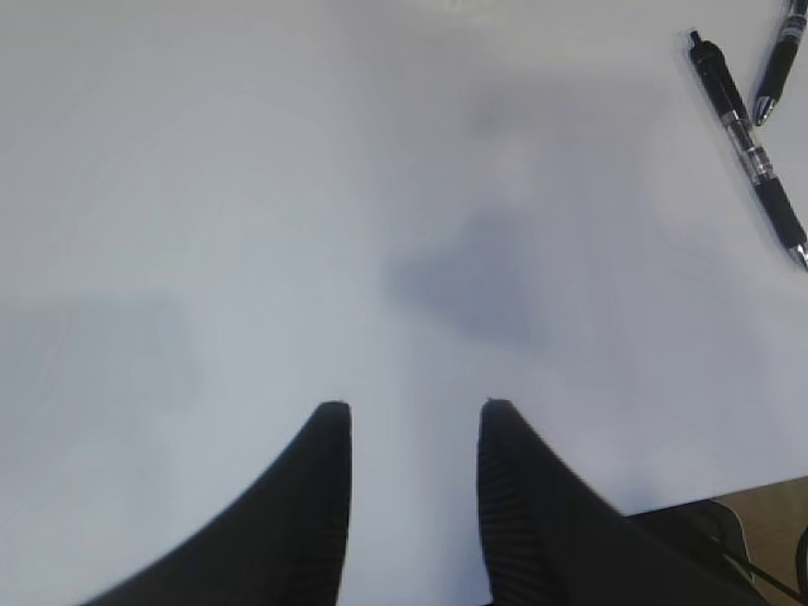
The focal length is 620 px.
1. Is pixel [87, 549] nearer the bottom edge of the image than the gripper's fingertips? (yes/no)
yes
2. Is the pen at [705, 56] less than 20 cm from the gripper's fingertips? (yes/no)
no
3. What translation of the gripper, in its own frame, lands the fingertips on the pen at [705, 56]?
16.4 cm to the right, 6.5 cm up, 27.2 cm forward
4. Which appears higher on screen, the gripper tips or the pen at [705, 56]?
the pen at [705, 56]
